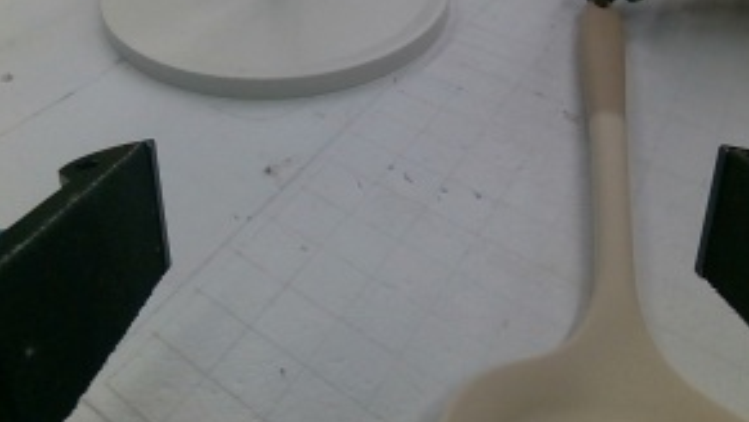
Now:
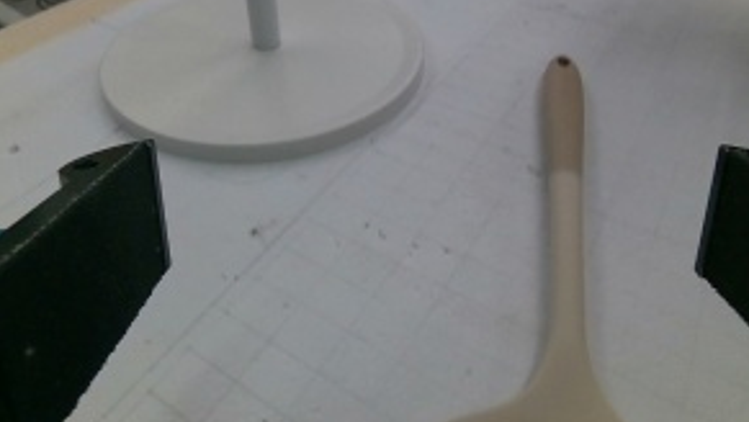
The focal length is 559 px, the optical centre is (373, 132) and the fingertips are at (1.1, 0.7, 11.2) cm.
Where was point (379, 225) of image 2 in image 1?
[404, 167]
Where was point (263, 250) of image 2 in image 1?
[278, 190]
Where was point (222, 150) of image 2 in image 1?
[232, 84]
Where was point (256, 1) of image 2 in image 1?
out of view
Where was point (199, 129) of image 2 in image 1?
[207, 62]
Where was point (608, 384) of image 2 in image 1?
[660, 341]
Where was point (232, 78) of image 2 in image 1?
[243, 12]
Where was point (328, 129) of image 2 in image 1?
[347, 66]
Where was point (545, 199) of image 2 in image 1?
[584, 146]
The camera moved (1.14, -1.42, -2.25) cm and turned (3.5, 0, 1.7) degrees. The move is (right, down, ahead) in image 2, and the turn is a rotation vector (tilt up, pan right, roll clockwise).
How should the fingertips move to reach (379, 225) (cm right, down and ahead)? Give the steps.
Match in image 1: (404, 167)
Lens distortion: small
With the camera's turn undone = (404, 167) rotated by (-3.5, 0, -1.7) degrees = (406, 201)
Shift in x = 406 − 379 = 27 px
Pixels from centre = 406 − 373 = 33 px
Depth = (focal length × move right − pixels from centre × move ahead) ÷ shift = (559 × 1.14 − 33 × (-2.25)) ÷ 27 = (637.26 − (-74.25)) ÷ 27 = 711.51 ÷ 27 = 26.4 cm
Right of the camera = (x − centre x) × depth ÷ focal length = (379 − 373) × 26.4 ÷ 559 = 0.3 cm
Down from the camera = (y − centre y) × depth ÷ focal length = (225 − 132) × 26.4 ÷ 559 = 4.4 cm
From the fingertips = (right, down, depth) − fingertips = (0.3, 4.4, 26.4) − (1.1, 0.7, 11.2) = (-0.8, 3.7, 15.2) cm
If I closed now, would that point be between the fingertips? no
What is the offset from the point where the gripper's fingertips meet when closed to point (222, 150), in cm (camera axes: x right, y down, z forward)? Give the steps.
Match in image 1: (232, 84)
Lens distortion: small
With the camera's turn undone = (232, 84) rotated by (-3.5, 0, -1.7) degrees = (232, 122)
Shift in y = 122 − 150 = -28 px
Pixels from centre = 122 − 132 = -10 px
Depth = (focal length × move down − pixels from centre × move ahead) ÷ shift = (559 × (-1.42) − (-10) × (-2.25)) ÷ (-28) = (-793.78 − 22.5) ÷ (-28) = -816.28 ÷ (-28) = 29.2 cm
Right of the camera = (x − centre x) × depth ÷ focal length = (222 − 373) × 29.2 ÷ 559 = -7.9 cm
Down from the camera = (y − centre y) × depth ÷ focal length = (150 − 132) × 29.2 ÷ 559 = 0.9 cm
From the fingertips = (right, down, depth) − fingertips = (-7.9, 0.9, 29.2) − (1.1, 0.7, 11.2) = (-9.0, 0.2, 18.0) cm
If I closed now, would that point be between the fingertips? no
